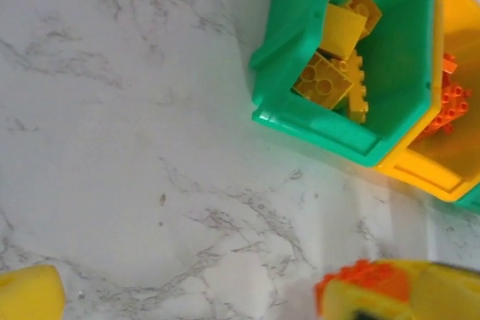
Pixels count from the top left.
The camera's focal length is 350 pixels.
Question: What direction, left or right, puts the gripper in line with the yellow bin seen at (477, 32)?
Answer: Right

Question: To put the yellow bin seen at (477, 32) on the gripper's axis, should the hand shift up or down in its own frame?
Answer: Up

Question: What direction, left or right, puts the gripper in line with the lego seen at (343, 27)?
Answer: Right

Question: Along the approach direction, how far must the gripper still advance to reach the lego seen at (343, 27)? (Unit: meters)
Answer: Approximately 0.216 meters

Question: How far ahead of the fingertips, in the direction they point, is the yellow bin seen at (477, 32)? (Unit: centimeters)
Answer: Approximately 31.0 centimeters

